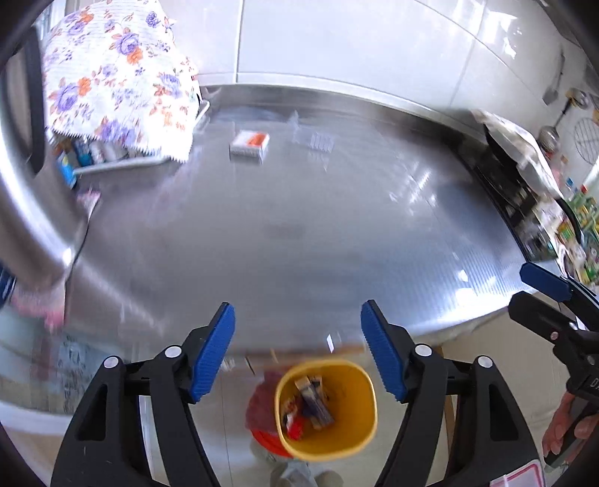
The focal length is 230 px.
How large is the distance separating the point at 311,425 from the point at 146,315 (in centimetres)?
55.3

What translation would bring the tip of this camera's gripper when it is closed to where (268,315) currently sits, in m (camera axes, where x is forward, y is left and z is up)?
(0.057, 0.025, -0.024)

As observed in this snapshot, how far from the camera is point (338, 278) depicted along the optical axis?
8.58 inches

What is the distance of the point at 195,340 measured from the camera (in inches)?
3.15

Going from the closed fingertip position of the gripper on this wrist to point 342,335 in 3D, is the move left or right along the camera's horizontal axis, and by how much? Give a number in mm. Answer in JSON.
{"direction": "right", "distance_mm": 39}

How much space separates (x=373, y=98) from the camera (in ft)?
1.540

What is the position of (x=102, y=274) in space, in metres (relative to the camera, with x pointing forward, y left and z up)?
(0.176, 0.207, -0.030)

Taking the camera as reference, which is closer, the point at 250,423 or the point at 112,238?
the point at 112,238

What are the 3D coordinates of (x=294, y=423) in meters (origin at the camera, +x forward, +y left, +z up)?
(0.428, 0.007, -0.422)

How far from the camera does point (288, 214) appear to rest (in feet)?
0.849

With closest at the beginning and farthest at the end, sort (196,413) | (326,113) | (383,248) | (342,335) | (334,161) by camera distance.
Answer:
1. (342,335)
2. (383,248)
3. (334,161)
4. (326,113)
5. (196,413)

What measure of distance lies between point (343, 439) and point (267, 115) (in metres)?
0.736

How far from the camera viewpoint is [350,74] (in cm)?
41.8

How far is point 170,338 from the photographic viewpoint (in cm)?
16.0

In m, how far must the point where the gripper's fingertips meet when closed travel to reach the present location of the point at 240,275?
0.092

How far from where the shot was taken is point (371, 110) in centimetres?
48.9

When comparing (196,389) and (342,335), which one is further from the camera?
(342,335)

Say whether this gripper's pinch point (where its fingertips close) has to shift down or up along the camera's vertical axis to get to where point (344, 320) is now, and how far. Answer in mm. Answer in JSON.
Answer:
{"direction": "down", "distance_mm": 32}

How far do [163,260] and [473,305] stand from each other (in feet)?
1.180

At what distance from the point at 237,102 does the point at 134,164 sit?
0.300 meters

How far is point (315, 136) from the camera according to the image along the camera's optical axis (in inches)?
15.13

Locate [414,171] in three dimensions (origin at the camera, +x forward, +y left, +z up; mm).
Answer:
(375, -218, 140)

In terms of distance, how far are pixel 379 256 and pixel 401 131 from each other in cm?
43.6

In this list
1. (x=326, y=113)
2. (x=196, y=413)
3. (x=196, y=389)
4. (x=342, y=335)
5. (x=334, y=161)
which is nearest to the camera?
(x=196, y=389)

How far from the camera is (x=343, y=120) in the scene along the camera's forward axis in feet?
1.506

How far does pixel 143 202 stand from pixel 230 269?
0.157m

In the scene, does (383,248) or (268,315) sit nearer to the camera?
(268,315)
